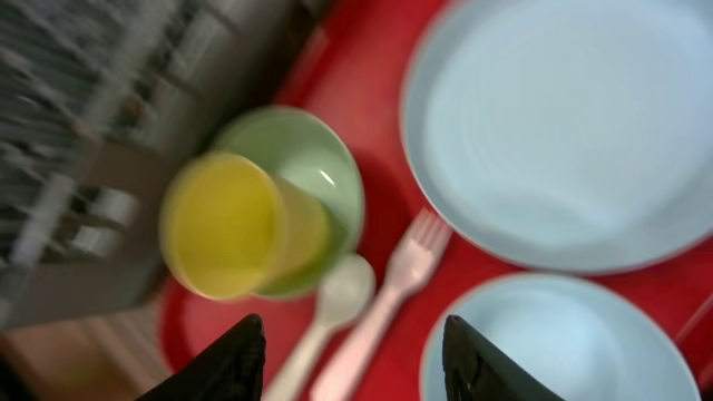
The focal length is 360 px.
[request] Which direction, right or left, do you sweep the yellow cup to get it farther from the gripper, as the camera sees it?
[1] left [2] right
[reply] 1
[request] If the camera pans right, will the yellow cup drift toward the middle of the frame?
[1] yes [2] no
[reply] 2
